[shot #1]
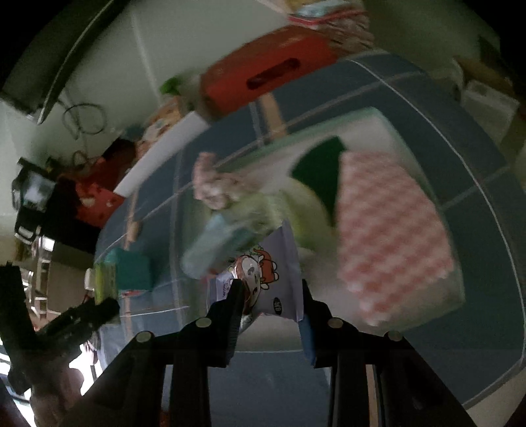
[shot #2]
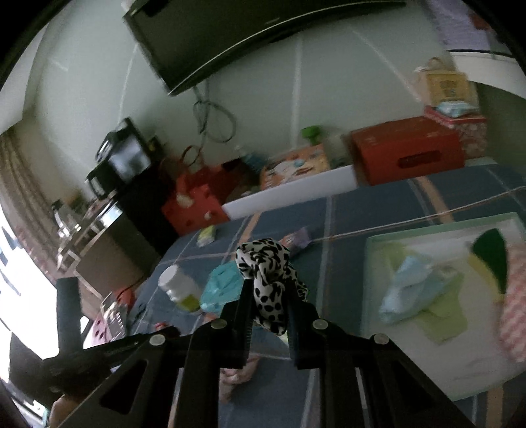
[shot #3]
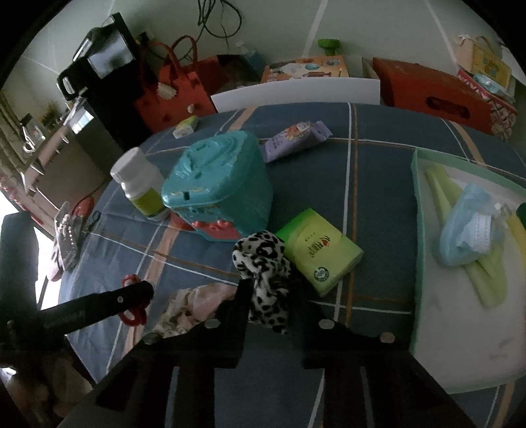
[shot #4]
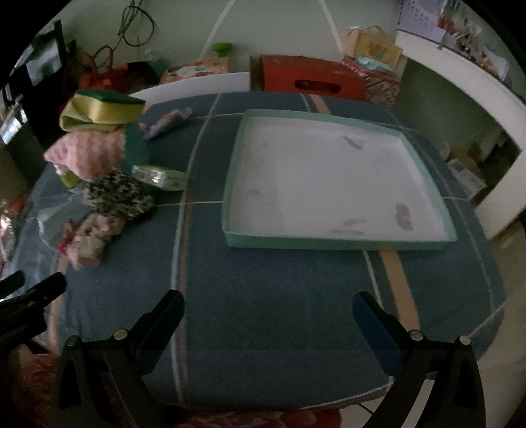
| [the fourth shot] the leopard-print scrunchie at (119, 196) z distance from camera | 19.2 centimetres. |
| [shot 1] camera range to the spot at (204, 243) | 21.4 centimetres. |
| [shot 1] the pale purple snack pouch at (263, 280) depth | 11.4 centimetres. |
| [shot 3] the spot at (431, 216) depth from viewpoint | 15.2 centimetres. |
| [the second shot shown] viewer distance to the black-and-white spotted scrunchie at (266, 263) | 11.2 centimetres. |
